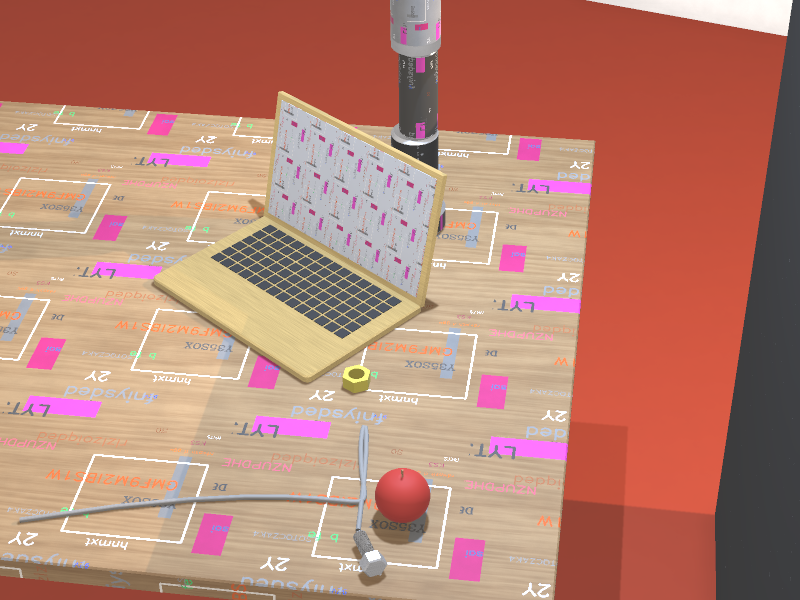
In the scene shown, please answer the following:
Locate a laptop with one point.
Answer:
(320, 247)

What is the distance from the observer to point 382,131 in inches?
99.62

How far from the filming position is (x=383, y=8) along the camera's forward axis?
458.3cm

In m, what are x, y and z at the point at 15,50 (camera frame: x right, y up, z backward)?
(-1.050, 0.681, -4.403)

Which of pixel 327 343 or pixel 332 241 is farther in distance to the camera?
pixel 332 241

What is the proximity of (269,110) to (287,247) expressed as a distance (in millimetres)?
1928

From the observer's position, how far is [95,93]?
421.0 cm

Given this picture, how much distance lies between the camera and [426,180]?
6.828 feet

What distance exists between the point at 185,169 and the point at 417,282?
49.7 cm

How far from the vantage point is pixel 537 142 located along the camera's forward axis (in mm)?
2500

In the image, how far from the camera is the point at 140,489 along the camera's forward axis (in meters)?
1.889

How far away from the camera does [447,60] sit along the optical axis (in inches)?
170.69

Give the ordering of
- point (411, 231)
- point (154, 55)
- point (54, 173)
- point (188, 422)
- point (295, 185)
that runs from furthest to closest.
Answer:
1. point (154, 55)
2. point (54, 173)
3. point (295, 185)
4. point (411, 231)
5. point (188, 422)

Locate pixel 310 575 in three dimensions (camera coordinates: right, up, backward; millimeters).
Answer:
(-99, -304, -1778)

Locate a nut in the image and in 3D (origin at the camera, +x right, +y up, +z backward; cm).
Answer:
(356, 378), at (-5.5, -10.0, -204.7)

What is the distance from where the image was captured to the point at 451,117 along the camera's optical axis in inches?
161.27

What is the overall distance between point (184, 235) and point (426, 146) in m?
0.376

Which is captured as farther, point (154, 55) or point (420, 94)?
point (154, 55)

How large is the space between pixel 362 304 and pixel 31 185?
0.595 meters
